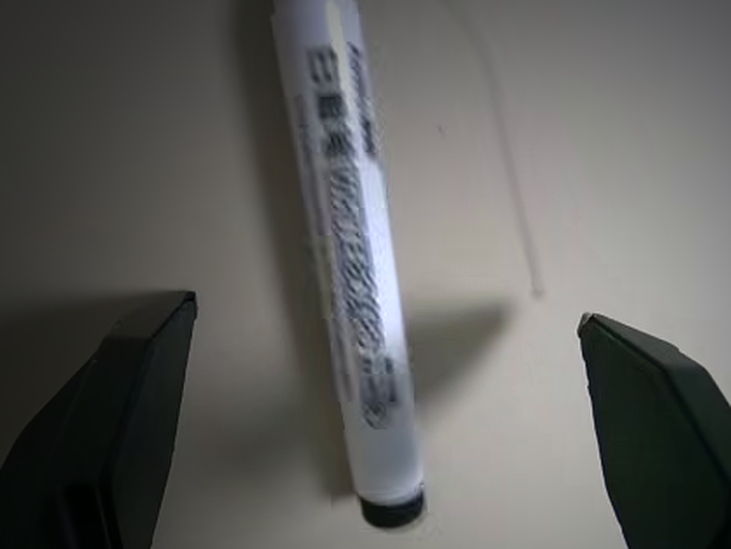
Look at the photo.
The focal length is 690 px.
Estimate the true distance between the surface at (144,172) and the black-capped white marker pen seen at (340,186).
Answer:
Around 3.7 cm.
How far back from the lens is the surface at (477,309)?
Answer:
Around 14.3 cm.
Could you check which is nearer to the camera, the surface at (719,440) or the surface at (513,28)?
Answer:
The surface at (719,440).
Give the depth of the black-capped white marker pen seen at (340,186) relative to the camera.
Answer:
Around 12.2 cm.
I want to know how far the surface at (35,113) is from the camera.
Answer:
Around 12.0 cm.
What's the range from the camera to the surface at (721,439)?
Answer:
Around 8.6 cm.
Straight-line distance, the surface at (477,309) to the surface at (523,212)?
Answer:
Around 2.2 cm.
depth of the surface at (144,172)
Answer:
Around 12.6 cm.
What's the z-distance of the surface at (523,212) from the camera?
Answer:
Around 14.0 cm.
